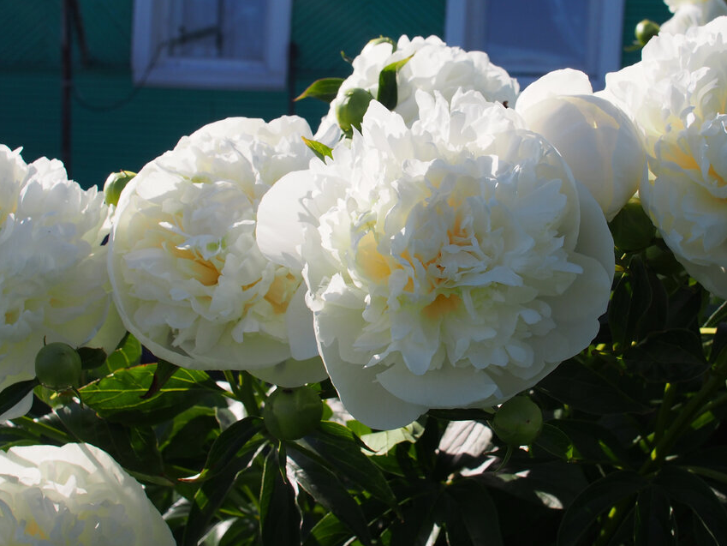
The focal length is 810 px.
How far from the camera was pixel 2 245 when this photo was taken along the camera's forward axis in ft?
1.60

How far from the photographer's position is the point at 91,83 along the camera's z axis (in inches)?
199

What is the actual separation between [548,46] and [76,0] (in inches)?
112

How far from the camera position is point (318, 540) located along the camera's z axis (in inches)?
25.1

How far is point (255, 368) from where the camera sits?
0.47m

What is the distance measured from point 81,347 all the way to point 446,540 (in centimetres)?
32

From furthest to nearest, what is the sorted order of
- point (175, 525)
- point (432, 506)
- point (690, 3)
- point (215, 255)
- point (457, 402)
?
point (690, 3)
point (175, 525)
point (432, 506)
point (215, 255)
point (457, 402)

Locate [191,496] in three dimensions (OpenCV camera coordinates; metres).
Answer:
(-0.13, 0.17, 0.63)

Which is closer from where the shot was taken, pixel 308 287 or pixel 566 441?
pixel 308 287

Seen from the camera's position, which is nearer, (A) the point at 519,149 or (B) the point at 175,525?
(A) the point at 519,149

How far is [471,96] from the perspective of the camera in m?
0.45

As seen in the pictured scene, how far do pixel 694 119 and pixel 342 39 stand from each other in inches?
177

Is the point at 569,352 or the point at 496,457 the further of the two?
the point at 496,457

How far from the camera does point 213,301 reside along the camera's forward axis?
0.46 metres

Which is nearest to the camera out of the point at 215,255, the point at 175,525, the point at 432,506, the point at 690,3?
the point at 215,255

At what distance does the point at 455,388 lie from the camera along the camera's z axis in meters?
0.41

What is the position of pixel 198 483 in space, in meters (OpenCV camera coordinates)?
(-0.12, 0.15, 0.61)

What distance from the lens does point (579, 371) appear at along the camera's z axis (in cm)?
56

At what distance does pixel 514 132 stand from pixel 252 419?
27cm

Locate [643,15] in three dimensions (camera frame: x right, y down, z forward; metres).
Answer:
(1.55, -1.43, 4.36)

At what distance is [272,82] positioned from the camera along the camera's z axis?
4.83 m

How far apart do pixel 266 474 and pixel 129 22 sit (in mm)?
4919

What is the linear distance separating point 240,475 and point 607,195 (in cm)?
35
